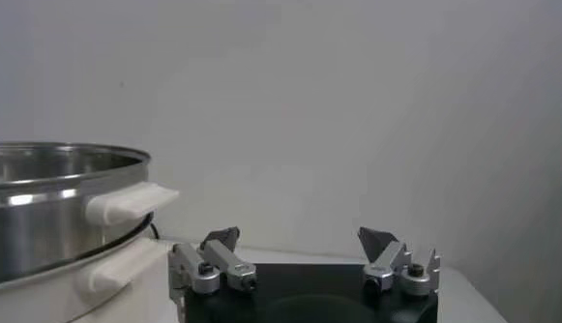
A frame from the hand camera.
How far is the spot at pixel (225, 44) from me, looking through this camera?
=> Its depth is about 619 millimeters.
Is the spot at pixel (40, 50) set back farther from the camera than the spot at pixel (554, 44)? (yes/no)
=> yes
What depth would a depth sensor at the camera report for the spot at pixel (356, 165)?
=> Roughly 618 millimeters from the viewpoint.
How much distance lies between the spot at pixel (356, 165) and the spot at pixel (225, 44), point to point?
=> approx 350 millimeters
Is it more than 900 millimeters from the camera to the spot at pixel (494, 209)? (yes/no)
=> no
